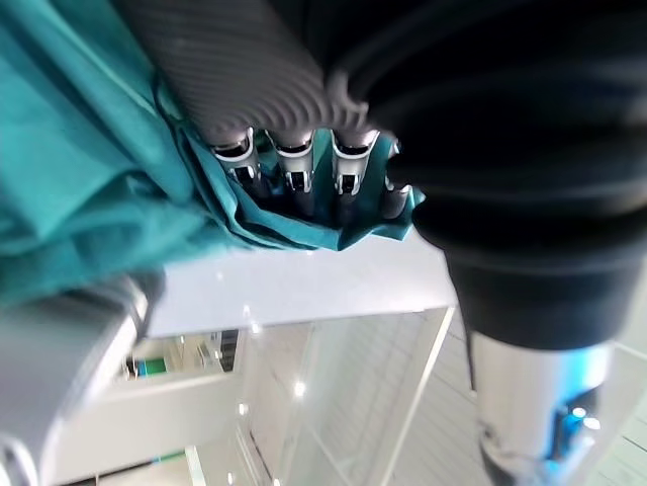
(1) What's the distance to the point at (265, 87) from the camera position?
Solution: ~0.078 m
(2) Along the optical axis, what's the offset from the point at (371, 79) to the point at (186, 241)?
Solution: ~0.120 m
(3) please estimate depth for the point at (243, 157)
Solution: ~0.138 m
